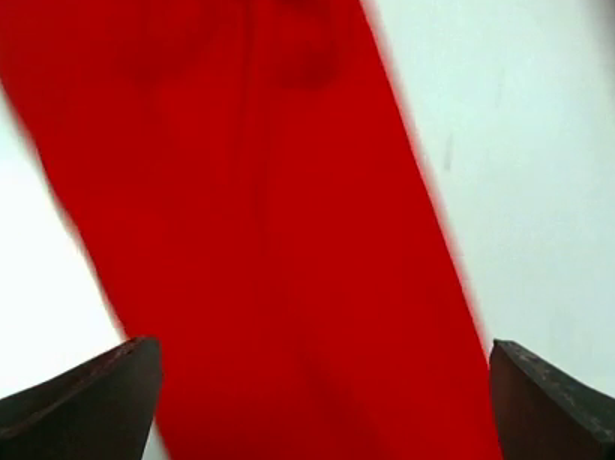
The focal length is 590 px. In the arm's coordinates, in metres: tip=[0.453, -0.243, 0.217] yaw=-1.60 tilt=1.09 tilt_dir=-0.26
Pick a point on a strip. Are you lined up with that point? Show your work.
Strip: pixel (278, 265)
Where the gripper would land if it went straight down: (193, 365)
Gap right in the picture ~ 0.047 m
Gap up in the picture ~ 0.059 m
Picture right, in the arm's axes = (cos(yaw), sin(yaw)) = (cos(-1.60), sin(-1.60)) = (-0.029, -1.000)
Picture up, in the arm's axes = (-sin(yaw), cos(yaw)) = (1.000, -0.029)
Move = gap right * picture right + gap up * picture up = 0.047 * (-0.029, -1.000) + 0.059 * (1.000, -0.029) = (0.058, -0.049) m
New position = tip + move = (0.453, -0.243) + (0.058, -0.049) = (0.511, -0.292) m
Distance to move = sqrt(0.058**2 + (-0.049)**2) = 0.076 m
Lined up (within 0.02 m)? 0.076 >= 0.02, so no
